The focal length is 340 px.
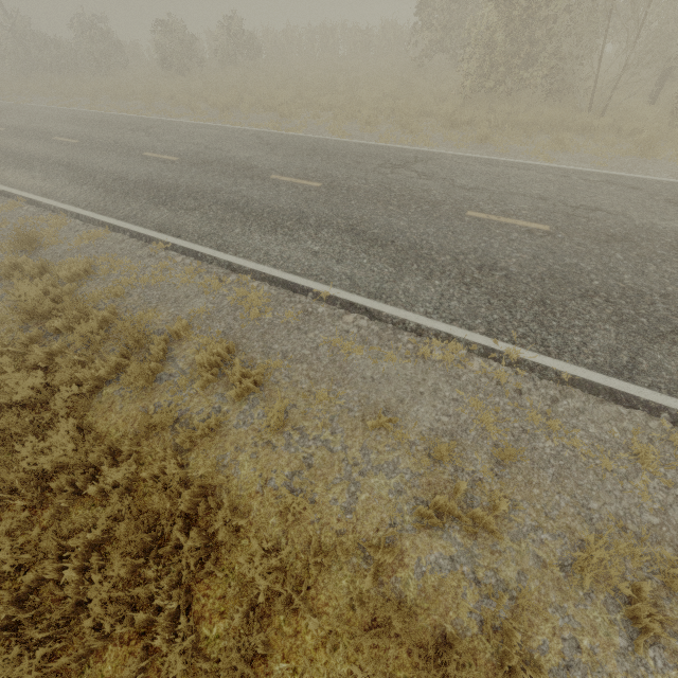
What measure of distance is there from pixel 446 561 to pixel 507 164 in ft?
33.5

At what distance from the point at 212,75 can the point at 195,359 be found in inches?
836

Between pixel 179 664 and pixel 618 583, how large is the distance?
420 centimetres

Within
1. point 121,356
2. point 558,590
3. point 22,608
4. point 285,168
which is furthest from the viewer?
point 285,168

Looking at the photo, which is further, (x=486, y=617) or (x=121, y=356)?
(x=121, y=356)

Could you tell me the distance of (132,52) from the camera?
26.0m

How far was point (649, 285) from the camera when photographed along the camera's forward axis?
597 cm

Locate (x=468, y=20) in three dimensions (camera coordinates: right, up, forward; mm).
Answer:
(4737, 11621, 12375)

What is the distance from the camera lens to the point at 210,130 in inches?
541

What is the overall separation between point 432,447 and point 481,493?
779 mm

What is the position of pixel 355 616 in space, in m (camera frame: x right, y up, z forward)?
(0.18, -3.00, 3.67)

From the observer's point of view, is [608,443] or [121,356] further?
[121,356]

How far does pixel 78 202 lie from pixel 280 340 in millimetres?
8997

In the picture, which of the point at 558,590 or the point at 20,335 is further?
the point at 20,335

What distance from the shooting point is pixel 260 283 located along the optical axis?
728cm

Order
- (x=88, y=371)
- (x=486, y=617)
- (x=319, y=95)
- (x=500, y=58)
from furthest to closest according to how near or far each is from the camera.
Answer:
(x=319, y=95) → (x=500, y=58) → (x=88, y=371) → (x=486, y=617)

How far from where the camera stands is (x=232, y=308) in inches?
270

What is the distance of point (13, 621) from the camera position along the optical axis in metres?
3.81

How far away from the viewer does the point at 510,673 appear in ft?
10.6

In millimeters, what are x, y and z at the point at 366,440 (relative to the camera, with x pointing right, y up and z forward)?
(382, -1432, 4797)

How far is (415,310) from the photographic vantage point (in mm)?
6164

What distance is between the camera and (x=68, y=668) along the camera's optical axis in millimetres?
3588
